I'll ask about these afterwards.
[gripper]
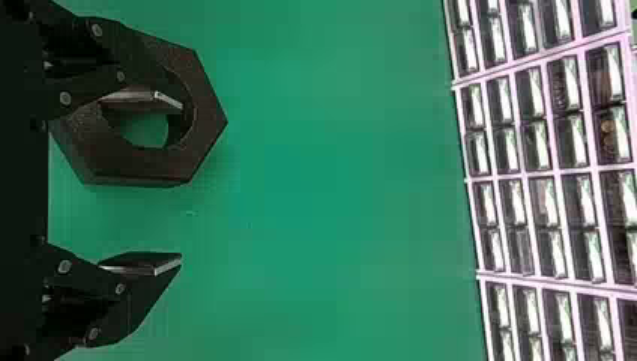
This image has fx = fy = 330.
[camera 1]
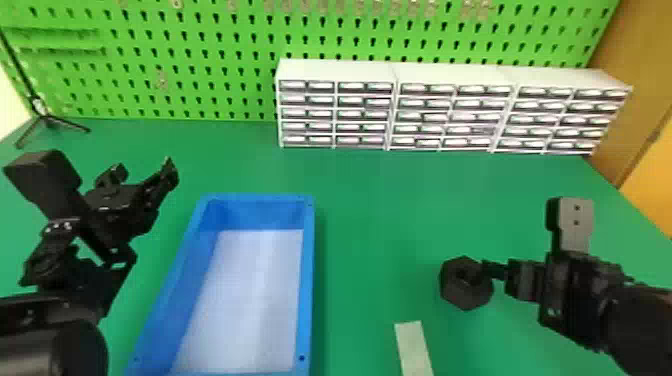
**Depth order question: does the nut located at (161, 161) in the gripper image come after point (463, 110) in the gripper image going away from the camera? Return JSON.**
{"value": false}

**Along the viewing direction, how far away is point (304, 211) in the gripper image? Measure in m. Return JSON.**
{"value_m": 0.31}

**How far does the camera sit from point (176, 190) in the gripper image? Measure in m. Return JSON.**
{"value_m": 0.23}

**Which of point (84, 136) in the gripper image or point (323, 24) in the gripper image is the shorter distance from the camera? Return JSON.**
{"value": "point (84, 136) in the gripper image"}

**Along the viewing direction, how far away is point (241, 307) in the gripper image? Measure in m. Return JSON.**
{"value_m": 0.26}

